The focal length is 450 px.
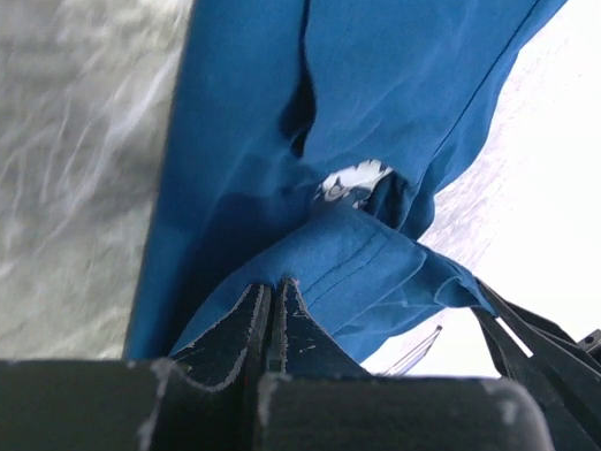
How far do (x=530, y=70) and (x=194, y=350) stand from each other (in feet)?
1.26

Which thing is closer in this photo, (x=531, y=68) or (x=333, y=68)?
(x=333, y=68)

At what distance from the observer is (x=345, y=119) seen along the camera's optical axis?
0.590 ft

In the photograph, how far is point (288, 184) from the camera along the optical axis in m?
0.20

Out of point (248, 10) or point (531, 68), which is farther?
point (531, 68)

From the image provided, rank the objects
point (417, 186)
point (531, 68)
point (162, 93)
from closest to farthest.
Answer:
point (162, 93)
point (417, 186)
point (531, 68)

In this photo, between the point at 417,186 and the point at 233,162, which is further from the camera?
the point at 417,186

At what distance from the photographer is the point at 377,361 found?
60.0 cm

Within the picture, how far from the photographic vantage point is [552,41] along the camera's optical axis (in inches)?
14.57

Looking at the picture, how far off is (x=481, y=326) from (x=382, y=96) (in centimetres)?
17.5

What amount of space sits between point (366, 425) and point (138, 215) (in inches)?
5.55

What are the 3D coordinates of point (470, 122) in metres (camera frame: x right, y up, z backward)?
(0.103, 0.062, -0.274)

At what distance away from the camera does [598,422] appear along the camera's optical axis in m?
0.23

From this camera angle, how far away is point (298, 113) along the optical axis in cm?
17.2

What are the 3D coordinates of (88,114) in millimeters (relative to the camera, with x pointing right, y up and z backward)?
(-58, 31, -123)

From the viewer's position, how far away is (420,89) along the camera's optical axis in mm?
217

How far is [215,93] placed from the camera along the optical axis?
0.476 feet

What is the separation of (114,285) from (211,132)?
0.07 m

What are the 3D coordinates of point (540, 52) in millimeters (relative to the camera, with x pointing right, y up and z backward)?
(193, 140, -364)

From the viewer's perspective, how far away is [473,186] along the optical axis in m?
0.45

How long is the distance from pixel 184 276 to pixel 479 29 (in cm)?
19.2

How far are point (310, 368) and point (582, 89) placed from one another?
2.033ft

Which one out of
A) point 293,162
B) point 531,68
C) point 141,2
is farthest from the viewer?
point 531,68
